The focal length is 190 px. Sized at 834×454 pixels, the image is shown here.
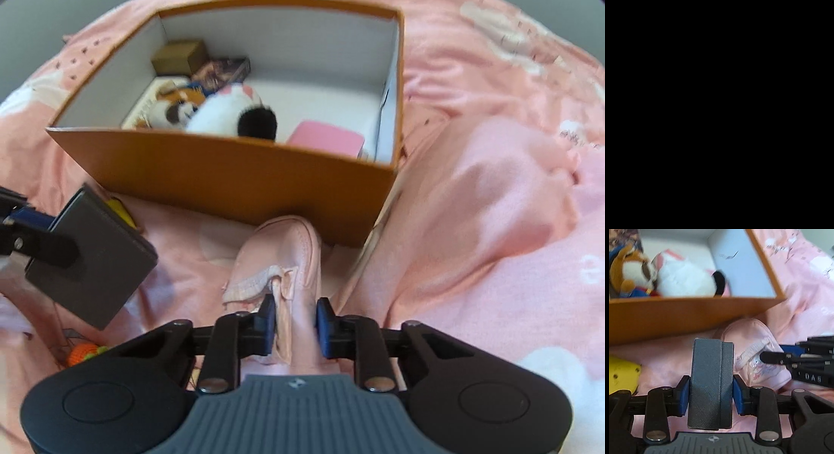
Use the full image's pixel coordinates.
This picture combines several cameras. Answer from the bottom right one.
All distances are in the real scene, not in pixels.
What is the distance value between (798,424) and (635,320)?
15.5cm

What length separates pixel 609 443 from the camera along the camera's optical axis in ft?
0.165

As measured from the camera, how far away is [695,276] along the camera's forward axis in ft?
0.779

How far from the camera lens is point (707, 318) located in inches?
9.60

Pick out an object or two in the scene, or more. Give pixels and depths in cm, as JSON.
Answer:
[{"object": "orange box", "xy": [661, 319], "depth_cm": 18.6}, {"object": "brown plush", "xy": [630, 272], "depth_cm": 19.1}, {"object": "pouch", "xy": [753, 342], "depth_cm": 28.5}, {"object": "white plush", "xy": [687, 280], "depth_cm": 23.0}, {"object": "yellow tape measure", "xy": [616, 375], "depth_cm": 19.0}, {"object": "grey textured case", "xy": [711, 368], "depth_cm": 14.3}]

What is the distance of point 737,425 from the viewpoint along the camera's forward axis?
10.94 inches

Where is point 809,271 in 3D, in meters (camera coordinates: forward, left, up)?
(0.475, -0.249, 0.194)

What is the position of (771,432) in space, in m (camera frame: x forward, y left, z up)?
(0.065, -0.019, -0.034)

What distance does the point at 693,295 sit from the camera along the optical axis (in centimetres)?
23.3

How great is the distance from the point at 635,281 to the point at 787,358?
0.213 m

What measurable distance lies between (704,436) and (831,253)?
8.105 feet

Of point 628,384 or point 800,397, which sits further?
point 628,384

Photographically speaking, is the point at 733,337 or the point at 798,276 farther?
the point at 798,276

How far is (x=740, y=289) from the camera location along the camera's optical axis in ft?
1.163

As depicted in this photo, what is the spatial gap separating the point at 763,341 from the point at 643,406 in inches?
8.65

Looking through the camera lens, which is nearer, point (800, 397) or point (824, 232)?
point (800, 397)

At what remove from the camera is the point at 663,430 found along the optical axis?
0.065 m

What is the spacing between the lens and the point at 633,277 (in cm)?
19.4
